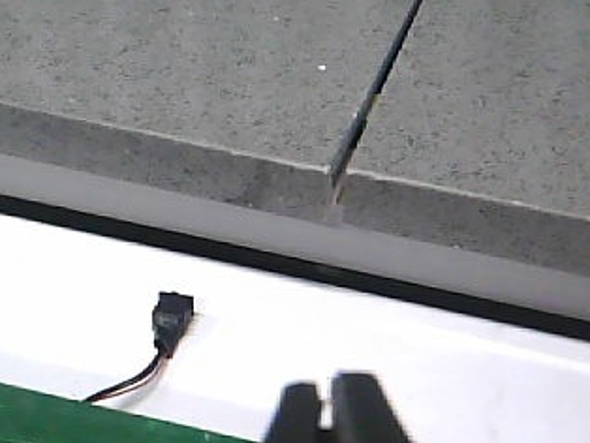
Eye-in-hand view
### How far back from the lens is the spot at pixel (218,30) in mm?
634 mm

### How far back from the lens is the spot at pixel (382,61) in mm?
612 mm

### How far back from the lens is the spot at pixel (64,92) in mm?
563 mm

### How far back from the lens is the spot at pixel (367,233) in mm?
552 mm

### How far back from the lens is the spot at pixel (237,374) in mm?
521 mm

